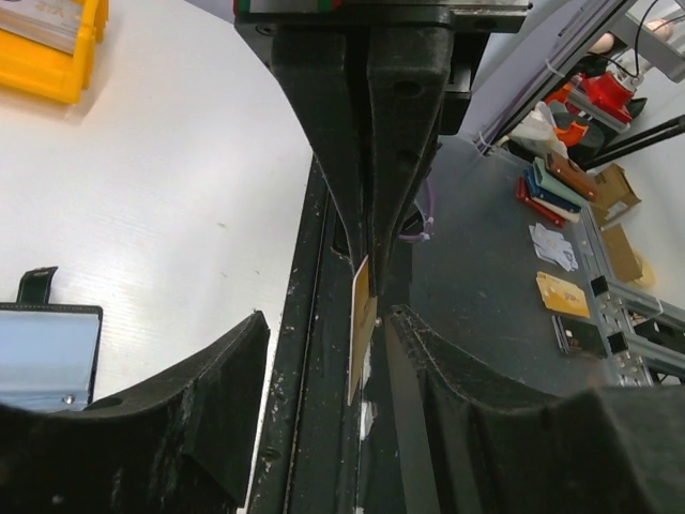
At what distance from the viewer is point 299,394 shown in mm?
406

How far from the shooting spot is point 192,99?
21.29 inches

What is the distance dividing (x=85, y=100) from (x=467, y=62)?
0.47 meters

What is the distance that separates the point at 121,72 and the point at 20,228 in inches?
9.85

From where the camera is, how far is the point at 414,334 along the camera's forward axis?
107 mm

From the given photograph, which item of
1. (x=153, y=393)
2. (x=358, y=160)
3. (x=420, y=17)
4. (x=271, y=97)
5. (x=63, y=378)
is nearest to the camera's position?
(x=153, y=393)

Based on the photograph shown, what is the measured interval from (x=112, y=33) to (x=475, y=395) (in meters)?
0.65

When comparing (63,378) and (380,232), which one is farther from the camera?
(63,378)

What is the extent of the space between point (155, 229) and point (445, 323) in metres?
0.36

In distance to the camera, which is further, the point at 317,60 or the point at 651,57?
the point at 651,57

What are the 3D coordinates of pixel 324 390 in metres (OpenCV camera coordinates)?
(-0.020, 0.128, 0.419)

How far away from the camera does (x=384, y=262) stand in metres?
0.18

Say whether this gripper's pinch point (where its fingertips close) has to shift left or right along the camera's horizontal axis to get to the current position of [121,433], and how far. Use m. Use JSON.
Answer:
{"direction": "left", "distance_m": 0.021}

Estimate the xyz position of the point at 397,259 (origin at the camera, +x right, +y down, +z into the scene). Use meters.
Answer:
(0.069, -0.003, 0.557)

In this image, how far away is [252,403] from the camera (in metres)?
0.12

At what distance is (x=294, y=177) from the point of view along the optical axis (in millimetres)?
552

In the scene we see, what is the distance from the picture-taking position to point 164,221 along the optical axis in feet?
1.42

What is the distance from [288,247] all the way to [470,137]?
1.624 ft

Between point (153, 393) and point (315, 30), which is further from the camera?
point (315, 30)

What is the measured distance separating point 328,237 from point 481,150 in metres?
0.44

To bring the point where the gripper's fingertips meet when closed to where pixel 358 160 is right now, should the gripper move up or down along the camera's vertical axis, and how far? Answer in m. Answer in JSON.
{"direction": "up", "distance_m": 0.055}

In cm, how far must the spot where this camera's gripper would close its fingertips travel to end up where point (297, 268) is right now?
33.5

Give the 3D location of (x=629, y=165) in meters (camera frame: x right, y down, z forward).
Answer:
(1.665, -0.566, 2.424)

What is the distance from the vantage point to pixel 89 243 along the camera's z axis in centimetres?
38.7

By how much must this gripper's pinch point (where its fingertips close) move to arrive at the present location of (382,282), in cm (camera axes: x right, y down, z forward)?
(2.3, -1.0, 4.3)

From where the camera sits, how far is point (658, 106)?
93.53 inches

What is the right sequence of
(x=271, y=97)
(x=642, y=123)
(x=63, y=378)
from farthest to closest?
(x=642, y=123) → (x=271, y=97) → (x=63, y=378)
